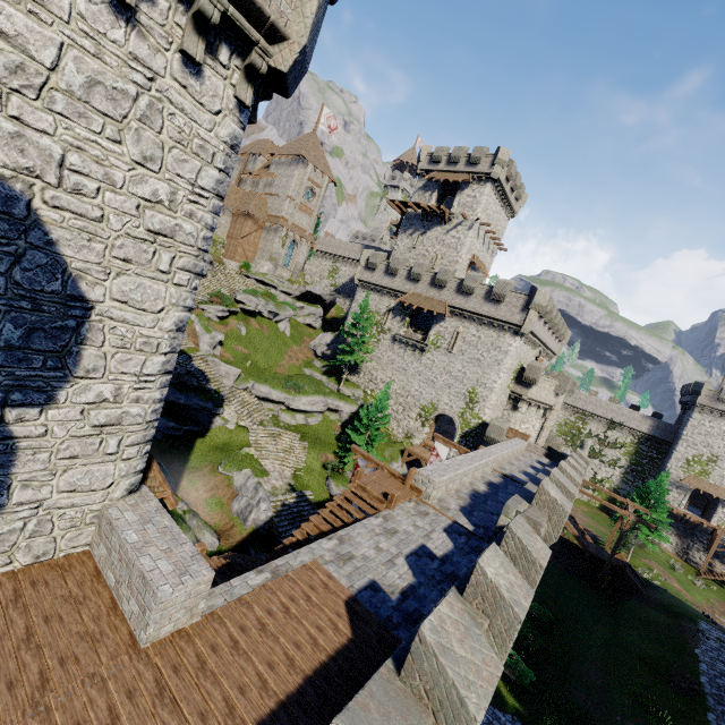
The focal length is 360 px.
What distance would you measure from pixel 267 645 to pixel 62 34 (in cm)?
982

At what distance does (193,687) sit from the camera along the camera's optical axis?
557 centimetres

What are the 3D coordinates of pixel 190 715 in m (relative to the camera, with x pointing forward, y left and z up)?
(5.22, 2.47, -5.08)

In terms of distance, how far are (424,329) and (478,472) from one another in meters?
21.2

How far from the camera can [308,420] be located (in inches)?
1330

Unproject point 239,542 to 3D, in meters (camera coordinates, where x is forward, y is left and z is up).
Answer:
(22.06, 7.48, -10.93)

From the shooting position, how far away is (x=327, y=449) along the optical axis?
32188 millimetres

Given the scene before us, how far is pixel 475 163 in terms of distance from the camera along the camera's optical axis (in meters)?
41.9

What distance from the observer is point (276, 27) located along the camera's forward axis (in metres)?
6.19

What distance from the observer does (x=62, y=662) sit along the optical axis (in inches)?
209

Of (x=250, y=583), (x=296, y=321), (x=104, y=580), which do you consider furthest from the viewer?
(x=296, y=321)

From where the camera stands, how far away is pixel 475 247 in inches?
1731

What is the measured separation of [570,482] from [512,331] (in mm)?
18707

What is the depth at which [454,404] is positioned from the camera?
35406mm

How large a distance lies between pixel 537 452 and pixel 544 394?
233 inches

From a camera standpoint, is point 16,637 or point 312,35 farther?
point 312,35

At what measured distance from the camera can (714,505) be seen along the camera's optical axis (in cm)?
4806

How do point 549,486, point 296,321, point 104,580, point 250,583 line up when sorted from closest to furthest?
point 104,580
point 250,583
point 549,486
point 296,321

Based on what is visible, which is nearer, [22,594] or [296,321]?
[22,594]

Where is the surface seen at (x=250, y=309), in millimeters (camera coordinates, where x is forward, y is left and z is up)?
(38406, 11822, 5581)

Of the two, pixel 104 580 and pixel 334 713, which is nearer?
pixel 334 713

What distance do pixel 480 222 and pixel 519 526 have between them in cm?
3910

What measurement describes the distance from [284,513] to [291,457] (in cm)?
587
